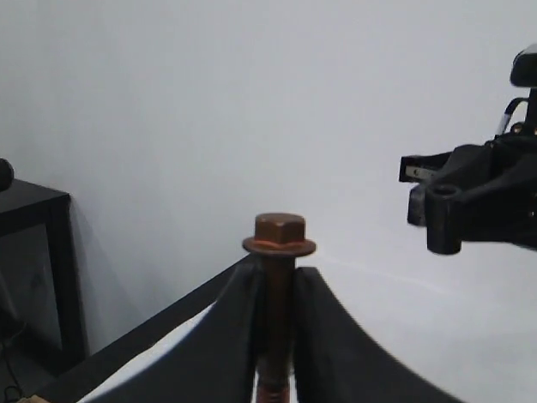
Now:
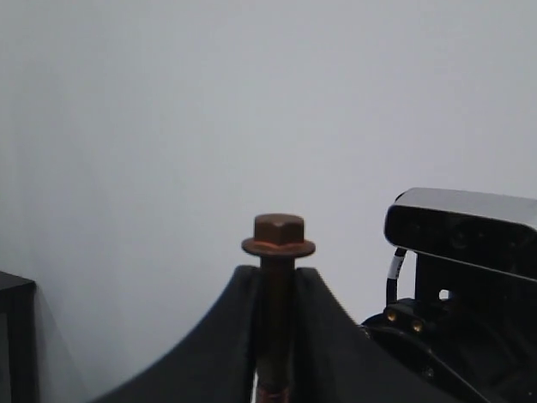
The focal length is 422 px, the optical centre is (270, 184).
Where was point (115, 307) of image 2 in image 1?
[150, 218]
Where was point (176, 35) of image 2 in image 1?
out of view
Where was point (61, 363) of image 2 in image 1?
[101, 267]
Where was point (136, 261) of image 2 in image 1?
[169, 177]
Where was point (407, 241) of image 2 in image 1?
moved
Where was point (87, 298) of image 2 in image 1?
[122, 210]
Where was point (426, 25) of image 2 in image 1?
out of view
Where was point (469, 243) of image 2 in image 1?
moved
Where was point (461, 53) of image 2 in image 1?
out of view
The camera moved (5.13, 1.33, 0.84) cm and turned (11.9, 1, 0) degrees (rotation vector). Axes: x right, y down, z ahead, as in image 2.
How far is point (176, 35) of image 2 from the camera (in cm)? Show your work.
In image 1: out of view, so can't triangulate
Estimated depth ≈ 89.4 cm
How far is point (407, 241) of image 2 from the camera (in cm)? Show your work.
In image 1: it moved, so can't triangulate
Estimated depth ≈ 20.2 cm
